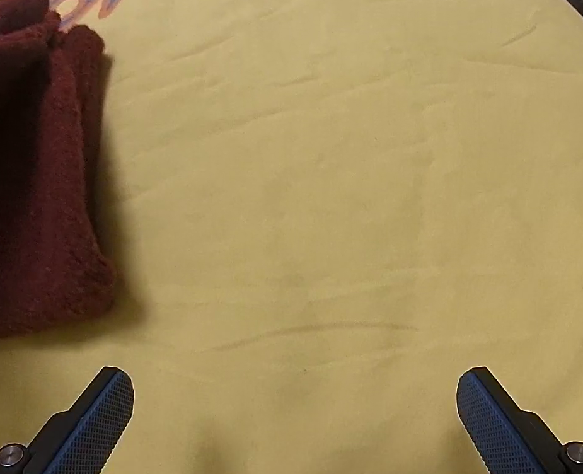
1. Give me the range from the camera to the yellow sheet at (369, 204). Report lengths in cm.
18.8 centimeters
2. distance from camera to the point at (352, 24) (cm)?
24.2 centimeters
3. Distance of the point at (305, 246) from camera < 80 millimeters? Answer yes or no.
no
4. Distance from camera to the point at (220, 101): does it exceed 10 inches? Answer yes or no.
no
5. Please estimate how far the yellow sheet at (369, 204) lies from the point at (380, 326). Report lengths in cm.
6.0 centimeters
